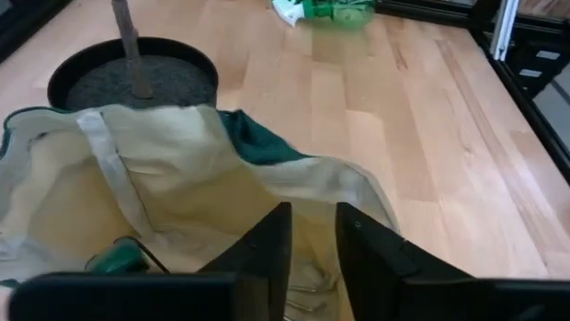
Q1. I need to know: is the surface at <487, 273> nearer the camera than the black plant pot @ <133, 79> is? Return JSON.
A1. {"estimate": false}

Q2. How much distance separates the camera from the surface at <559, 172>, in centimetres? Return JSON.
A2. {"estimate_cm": 38.7}

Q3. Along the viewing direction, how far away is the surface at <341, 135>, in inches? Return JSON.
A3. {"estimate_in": 14.6}

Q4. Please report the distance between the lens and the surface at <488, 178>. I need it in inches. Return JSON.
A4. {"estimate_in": 14.2}

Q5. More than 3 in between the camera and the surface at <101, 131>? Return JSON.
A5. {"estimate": true}

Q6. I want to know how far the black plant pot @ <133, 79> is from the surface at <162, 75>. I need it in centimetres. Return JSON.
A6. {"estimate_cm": 3.7}

